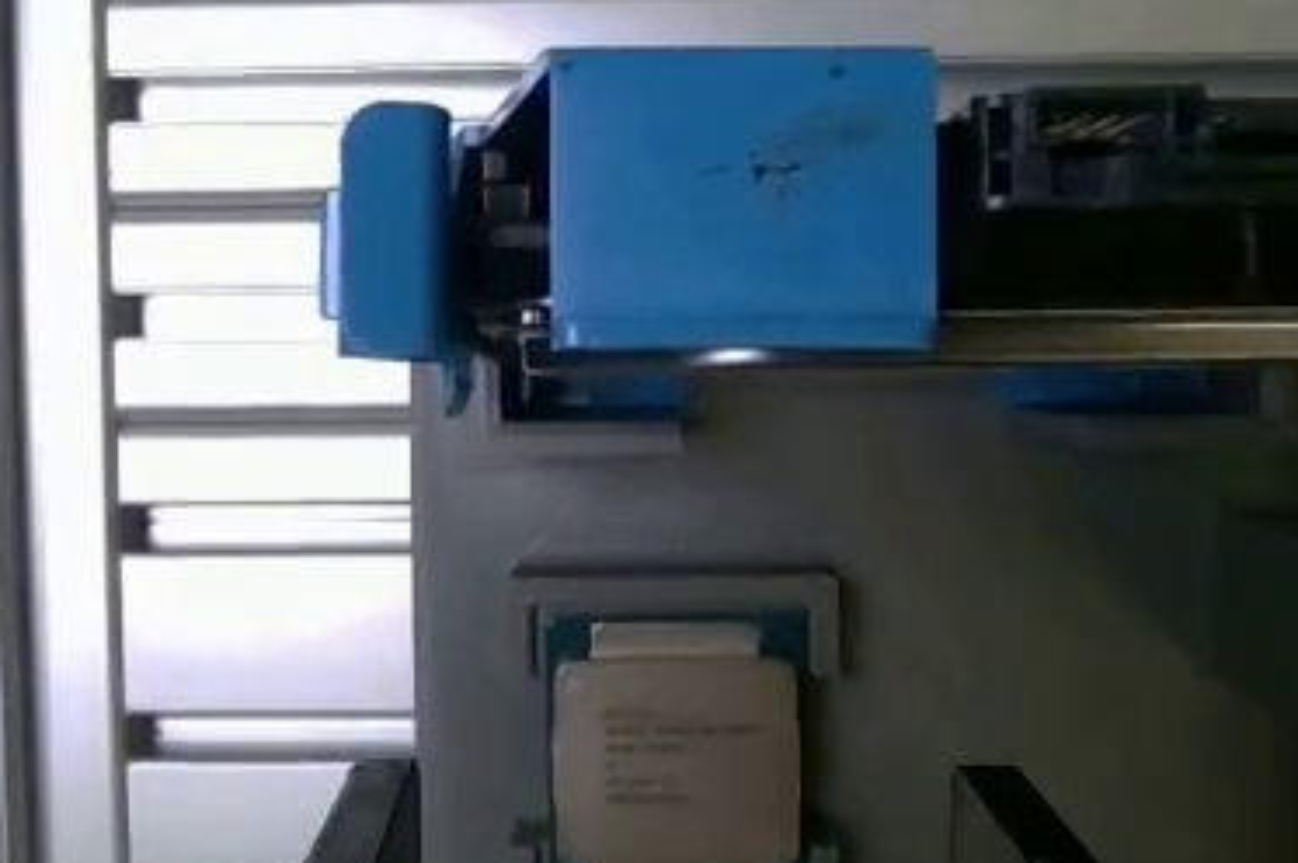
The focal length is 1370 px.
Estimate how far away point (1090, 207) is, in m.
0.095
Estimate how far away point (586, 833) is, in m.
0.231
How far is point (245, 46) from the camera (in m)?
0.250
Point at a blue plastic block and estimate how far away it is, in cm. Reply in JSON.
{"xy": [735, 193], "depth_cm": 8.9}
